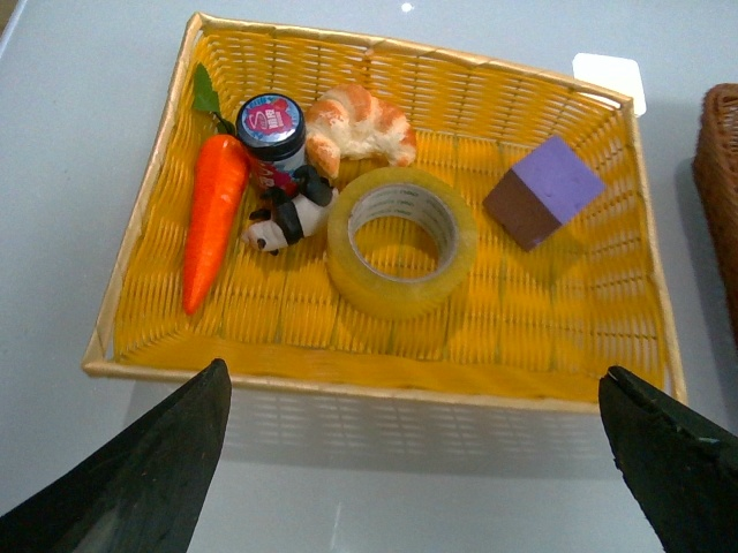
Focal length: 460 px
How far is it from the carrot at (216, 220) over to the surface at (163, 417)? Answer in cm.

27.7 centimetres

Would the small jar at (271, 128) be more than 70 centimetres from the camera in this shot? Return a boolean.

False

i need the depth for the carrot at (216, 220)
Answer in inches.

13.2 inches

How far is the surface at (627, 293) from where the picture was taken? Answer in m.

0.352 metres

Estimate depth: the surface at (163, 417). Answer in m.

0.079 metres

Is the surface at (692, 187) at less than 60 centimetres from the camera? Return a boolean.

True

